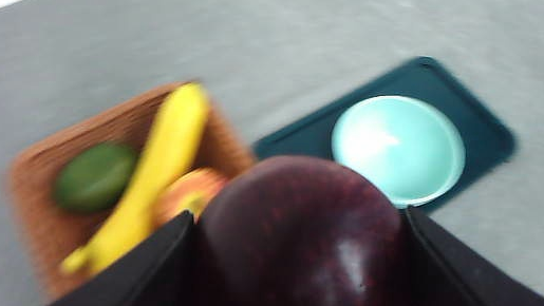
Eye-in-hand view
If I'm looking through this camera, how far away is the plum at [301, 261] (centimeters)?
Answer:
9.1
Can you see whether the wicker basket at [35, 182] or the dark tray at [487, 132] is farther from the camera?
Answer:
dark tray
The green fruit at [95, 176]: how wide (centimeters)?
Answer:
5.6
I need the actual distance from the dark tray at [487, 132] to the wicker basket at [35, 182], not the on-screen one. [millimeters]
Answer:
471
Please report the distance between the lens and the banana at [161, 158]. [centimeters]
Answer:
44.2
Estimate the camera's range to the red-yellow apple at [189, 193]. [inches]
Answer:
16.2
